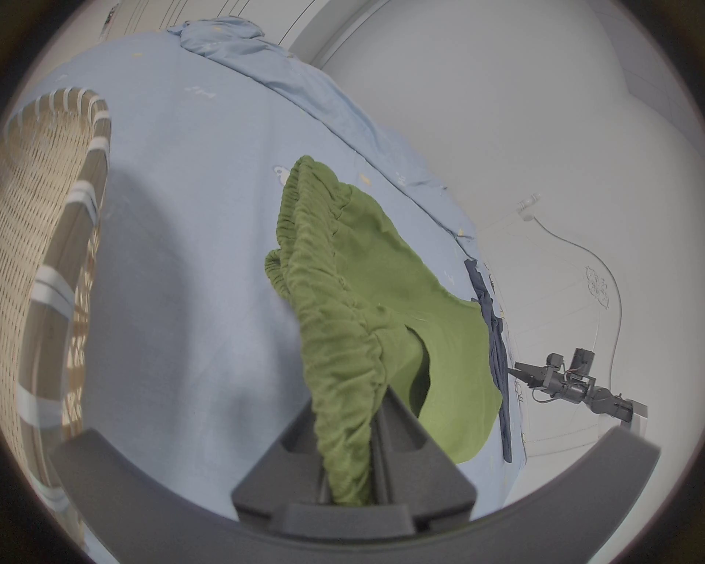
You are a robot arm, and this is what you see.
* **depth of the point at (486, 189):** 129.1 cm.
* **depth of the point at (256, 165):** 17.5 cm.
* **depth of the point at (231, 176):** 14.8 cm.
* **depth of the point at (266, 425):** 9.5 cm.
* **depth of the point at (188, 358):** 8.3 cm.
* **depth of the point at (210, 143):** 14.2 cm.
* **range to the point at (272, 345):** 12.1 cm.
* **est. distance the point at (188, 358) to the point at (210, 143):** 20.6 cm.
